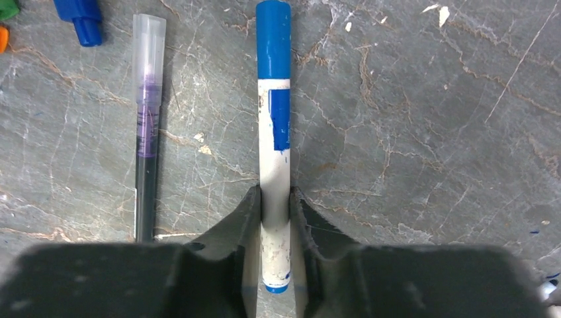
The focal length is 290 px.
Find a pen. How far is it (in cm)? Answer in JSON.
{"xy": [274, 106], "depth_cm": 12.5}
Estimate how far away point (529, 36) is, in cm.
12.8
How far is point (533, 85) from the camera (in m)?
0.13
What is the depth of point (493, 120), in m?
0.14
